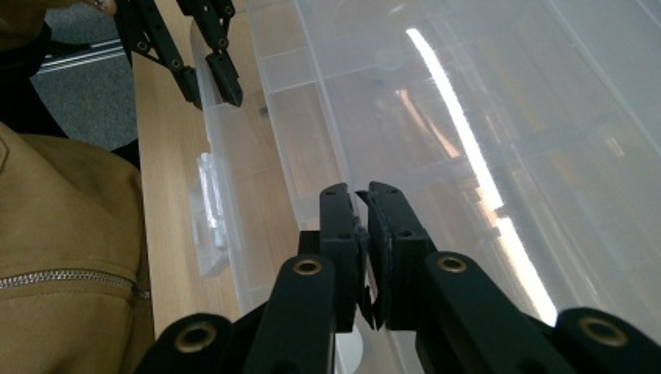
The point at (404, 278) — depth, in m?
0.077 m
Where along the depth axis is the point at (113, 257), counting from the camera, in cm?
25.9 cm
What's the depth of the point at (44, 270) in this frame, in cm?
22.7 cm
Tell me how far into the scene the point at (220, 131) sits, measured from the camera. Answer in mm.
231 mm
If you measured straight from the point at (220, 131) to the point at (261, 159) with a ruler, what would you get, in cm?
9.2 cm
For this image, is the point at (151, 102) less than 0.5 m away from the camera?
Yes
